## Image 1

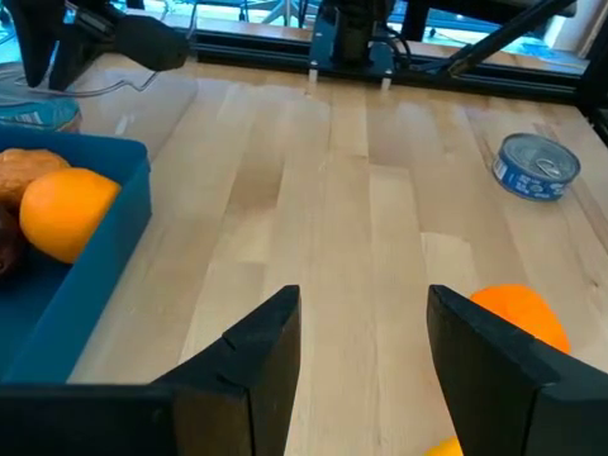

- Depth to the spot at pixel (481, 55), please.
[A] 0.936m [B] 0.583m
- [B]
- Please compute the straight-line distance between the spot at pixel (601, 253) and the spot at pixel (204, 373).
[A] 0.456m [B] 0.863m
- [A]
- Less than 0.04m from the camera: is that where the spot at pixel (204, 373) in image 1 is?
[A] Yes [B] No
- [B]
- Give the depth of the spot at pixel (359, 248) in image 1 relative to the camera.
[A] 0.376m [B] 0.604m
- [A]
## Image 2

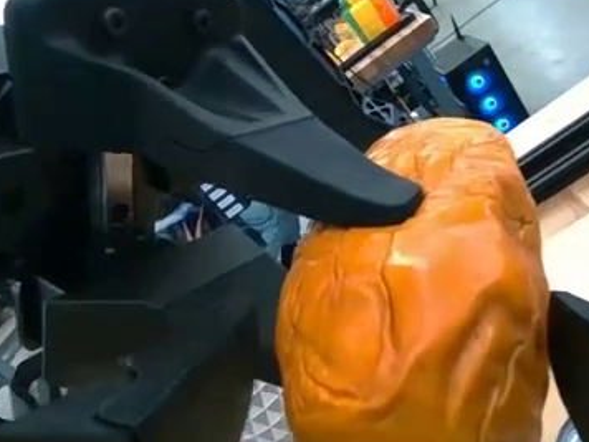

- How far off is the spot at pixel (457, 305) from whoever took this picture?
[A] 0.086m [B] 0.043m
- [A]
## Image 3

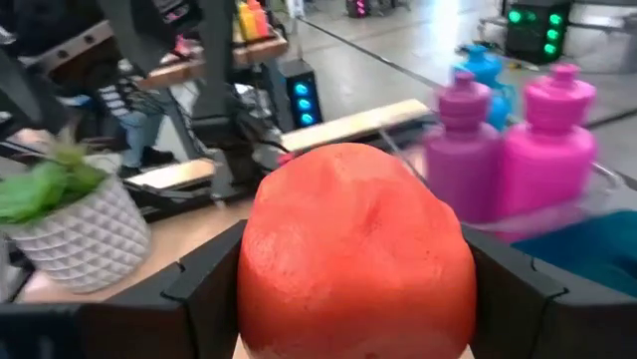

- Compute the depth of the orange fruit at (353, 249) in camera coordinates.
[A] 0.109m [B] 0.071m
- [B]
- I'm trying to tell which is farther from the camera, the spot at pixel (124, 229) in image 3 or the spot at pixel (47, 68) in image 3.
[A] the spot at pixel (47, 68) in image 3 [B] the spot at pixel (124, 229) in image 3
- [B]
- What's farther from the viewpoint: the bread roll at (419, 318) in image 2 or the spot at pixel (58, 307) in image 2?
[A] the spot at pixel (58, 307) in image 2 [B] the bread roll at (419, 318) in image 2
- [A]
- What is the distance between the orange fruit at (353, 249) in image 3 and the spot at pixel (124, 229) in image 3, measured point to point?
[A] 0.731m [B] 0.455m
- [B]
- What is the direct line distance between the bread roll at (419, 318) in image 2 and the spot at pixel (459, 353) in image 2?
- 0.008m
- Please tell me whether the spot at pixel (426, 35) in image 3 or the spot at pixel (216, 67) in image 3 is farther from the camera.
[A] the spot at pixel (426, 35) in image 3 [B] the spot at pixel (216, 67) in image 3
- [A]
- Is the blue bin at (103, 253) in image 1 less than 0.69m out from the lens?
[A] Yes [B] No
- [A]
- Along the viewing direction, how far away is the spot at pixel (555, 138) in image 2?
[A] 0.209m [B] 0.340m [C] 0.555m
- [C]
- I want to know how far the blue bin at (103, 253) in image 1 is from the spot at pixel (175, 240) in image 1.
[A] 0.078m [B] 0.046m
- [A]
